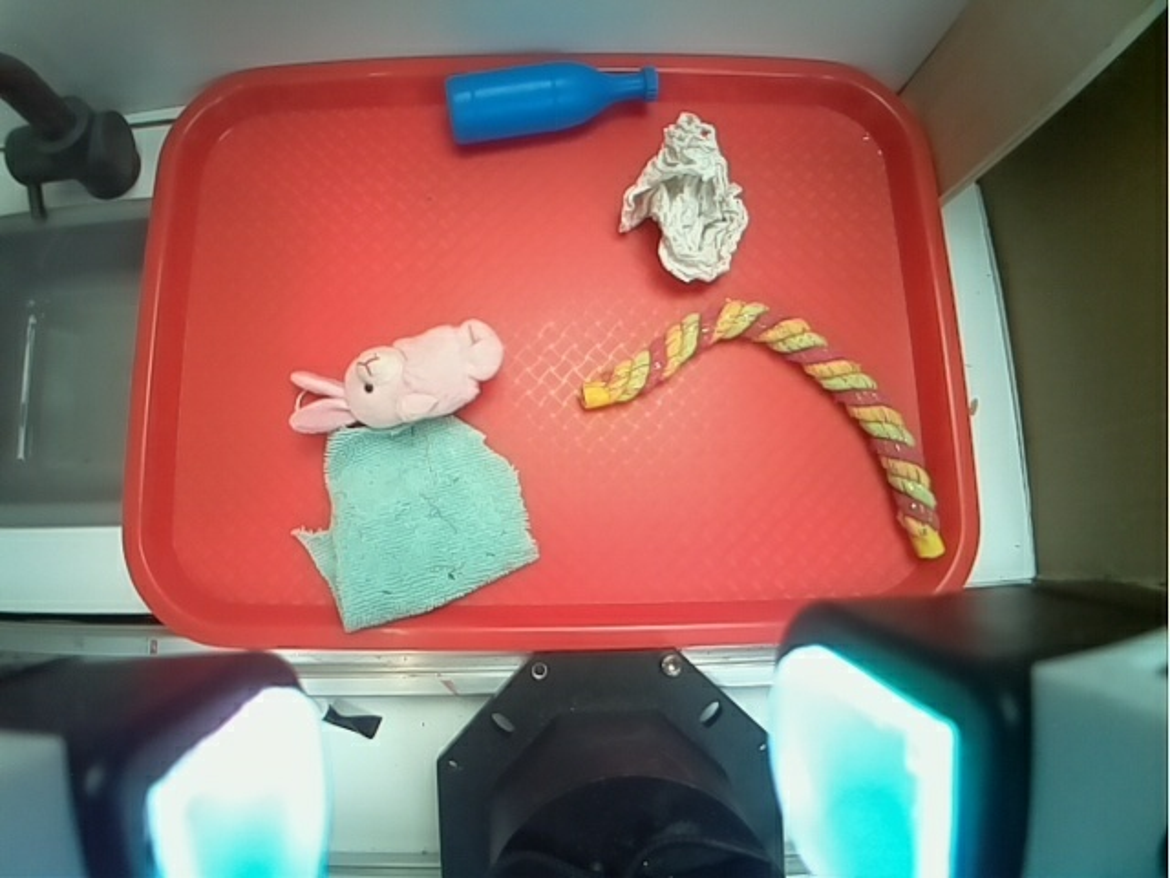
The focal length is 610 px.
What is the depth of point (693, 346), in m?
0.288
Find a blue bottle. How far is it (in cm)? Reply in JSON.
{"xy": [543, 101], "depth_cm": 29.6}
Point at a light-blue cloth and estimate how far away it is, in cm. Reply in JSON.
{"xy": [425, 522], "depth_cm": 27.7}
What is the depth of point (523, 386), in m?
0.293
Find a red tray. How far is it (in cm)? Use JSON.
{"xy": [218, 533], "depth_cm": 28.2}
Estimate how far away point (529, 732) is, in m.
0.255
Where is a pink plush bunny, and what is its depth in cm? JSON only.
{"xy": [404, 379], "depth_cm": 26.5}
